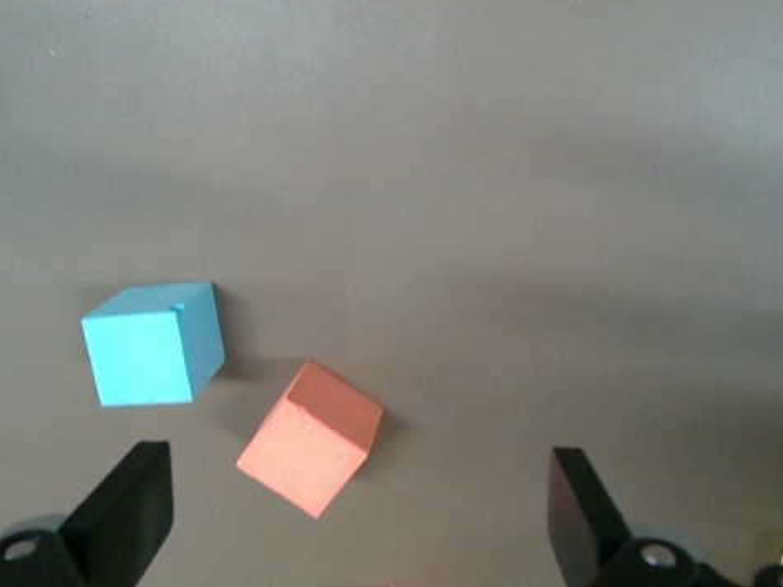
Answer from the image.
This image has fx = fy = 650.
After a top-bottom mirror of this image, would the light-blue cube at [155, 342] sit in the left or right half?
left

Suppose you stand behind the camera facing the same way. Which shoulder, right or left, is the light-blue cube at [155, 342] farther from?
right

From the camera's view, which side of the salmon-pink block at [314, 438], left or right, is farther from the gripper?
left

